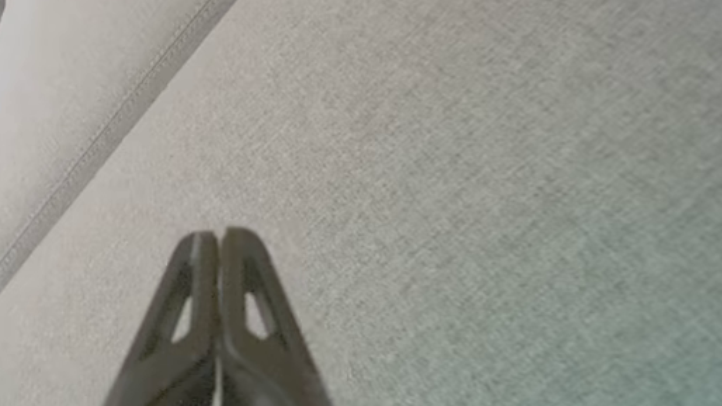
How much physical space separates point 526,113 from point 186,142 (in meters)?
0.176

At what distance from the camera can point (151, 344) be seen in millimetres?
78

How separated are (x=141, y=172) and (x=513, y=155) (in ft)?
0.696

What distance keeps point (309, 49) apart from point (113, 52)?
0.387m

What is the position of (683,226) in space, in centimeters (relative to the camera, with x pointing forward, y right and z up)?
(15.3, 6.2, -0.5)

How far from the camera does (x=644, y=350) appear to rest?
14.5 centimetres

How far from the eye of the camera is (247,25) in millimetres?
349

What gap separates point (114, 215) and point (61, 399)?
3.88 inches

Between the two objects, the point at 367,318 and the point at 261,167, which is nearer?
the point at 367,318

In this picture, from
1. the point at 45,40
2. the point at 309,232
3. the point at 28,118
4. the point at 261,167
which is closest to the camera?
the point at 309,232

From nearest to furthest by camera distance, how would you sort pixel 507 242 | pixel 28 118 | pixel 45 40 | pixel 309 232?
1. pixel 507 242
2. pixel 309 232
3. pixel 28 118
4. pixel 45 40

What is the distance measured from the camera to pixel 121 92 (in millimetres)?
579

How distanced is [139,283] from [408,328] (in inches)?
5.41

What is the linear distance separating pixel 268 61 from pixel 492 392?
7.39 inches

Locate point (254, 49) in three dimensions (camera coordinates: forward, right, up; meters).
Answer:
(0.322, -0.049, 0.072)

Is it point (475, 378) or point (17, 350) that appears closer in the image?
point (475, 378)

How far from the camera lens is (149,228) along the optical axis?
29.2 centimetres

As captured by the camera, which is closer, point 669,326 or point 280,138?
point 669,326

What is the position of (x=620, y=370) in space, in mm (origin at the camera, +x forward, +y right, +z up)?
(147, 49, -32)

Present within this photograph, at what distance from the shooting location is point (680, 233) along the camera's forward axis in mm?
152

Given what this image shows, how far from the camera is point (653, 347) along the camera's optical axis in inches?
5.70

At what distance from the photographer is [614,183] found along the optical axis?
166mm

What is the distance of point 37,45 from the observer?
77.1 centimetres
